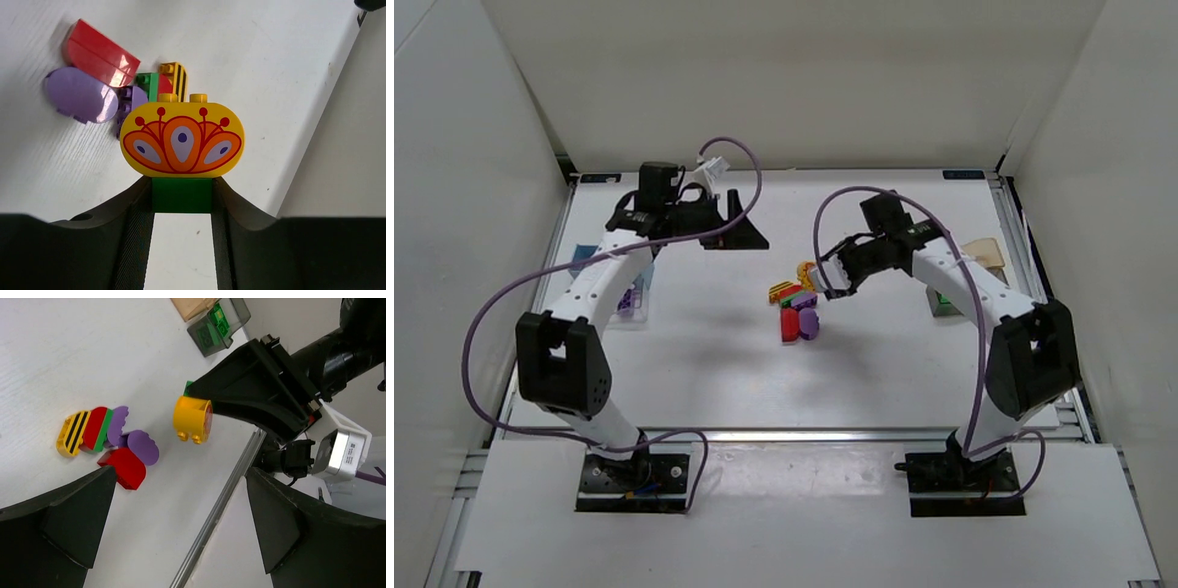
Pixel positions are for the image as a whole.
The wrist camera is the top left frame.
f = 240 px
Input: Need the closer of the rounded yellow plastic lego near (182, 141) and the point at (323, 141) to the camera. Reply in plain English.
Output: In the comparison between the rounded yellow plastic lego near (182, 141) and the point at (323, 141), the closer to the camera is the rounded yellow plastic lego near (182, 141).
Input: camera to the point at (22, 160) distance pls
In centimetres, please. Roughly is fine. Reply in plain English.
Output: The depth of the point at (22, 160) is 22 cm.
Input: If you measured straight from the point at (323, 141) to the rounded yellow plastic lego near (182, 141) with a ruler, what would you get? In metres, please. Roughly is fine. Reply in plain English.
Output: As the crow flies, the point at (323, 141) to the rounded yellow plastic lego near (182, 141) is 0.53 m.
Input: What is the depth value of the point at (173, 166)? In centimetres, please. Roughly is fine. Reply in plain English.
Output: The point at (173, 166) lies at roughly 12 cm from the camera.
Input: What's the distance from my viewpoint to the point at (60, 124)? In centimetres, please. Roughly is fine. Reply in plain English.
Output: In this image, the depth of the point at (60, 124) is roughly 24 cm.
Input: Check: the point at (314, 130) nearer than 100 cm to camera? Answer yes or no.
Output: Yes.
